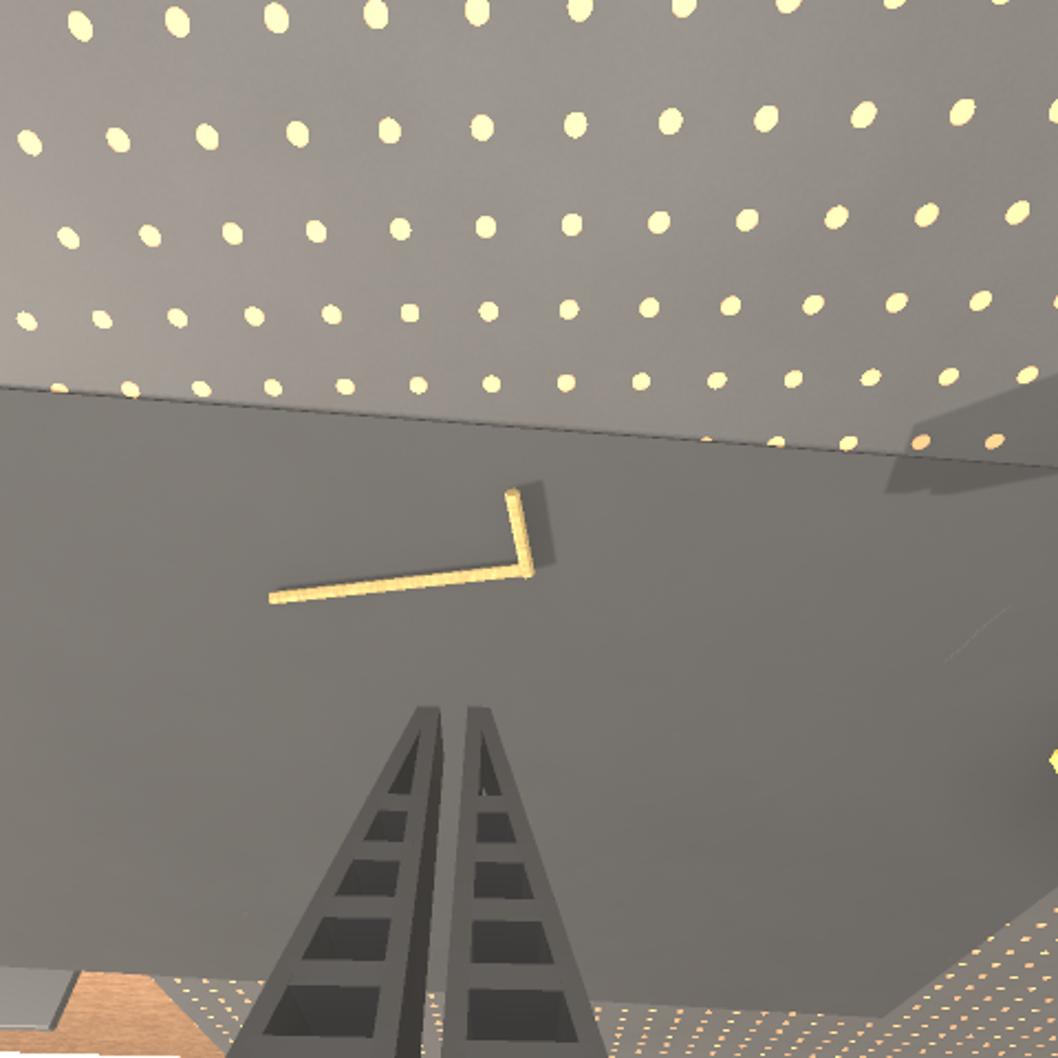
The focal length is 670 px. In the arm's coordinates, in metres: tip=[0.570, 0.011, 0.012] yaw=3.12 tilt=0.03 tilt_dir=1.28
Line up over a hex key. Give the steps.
Hex key: at (430, 578)
Where the gripper would land: (468, 579)
Error right in the picture: about -0.009 m
Error up in the picture: about 0.003 m
Picture right, in the arm's axes = (cos(yaw), sin(yaw)) = (cos(3.12), sin(3.12)) = (-1.000, 0.022)
Picture up, in the arm's axes = (-sin(yaw), cos(yaw)) = (-0.022, -1.000)
Move = error right * picture right + error up * picture up = -0.009 * (-1.000, 0.022) + 0.003 * (-0.022, -1.000) = (0.009, -0.003) m
New position = tip + move = (0.570, 0.011) + (0.009, -0.003) = (0.579, 0.008) m
Length of the move = sqrt(0.009^2 + (-0.003)^2) = 0.009 m
Lined up before moving (within 0.02 m)? 0.009 < 0.02, so yes
